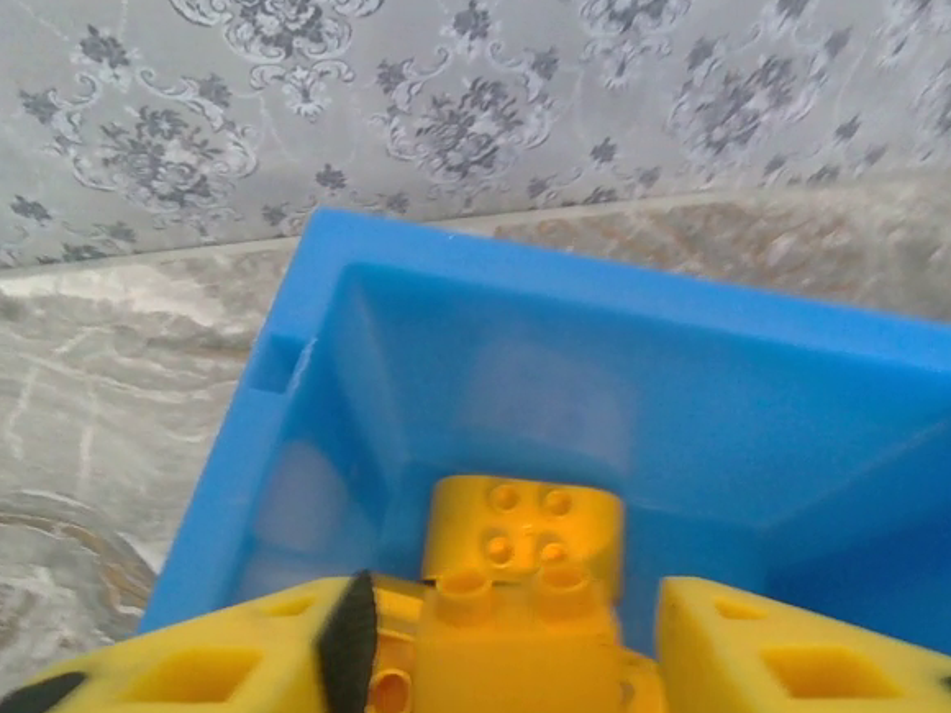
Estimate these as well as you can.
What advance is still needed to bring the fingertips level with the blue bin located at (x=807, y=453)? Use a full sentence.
The gripper's remaining advance to be level with the blue bin located at (x=807, y=453) is 67 mm.
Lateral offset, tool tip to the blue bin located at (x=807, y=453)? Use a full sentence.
Compared with the fingertips, the blue bin located at (x=807, y=453) sits off to the side by 74 mm right.
